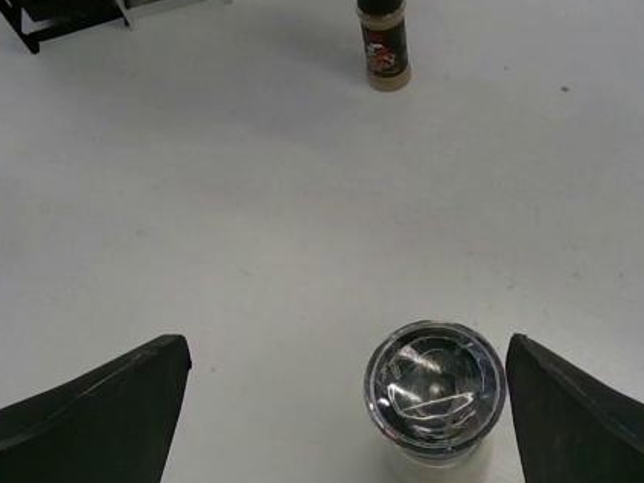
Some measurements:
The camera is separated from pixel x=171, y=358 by 6 inches.
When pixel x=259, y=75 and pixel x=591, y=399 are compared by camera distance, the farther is pixel x=259, y=75.
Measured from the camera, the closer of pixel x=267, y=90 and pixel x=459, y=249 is pixel x=459, y=249.
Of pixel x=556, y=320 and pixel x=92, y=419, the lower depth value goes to pixel x=92, y=419.
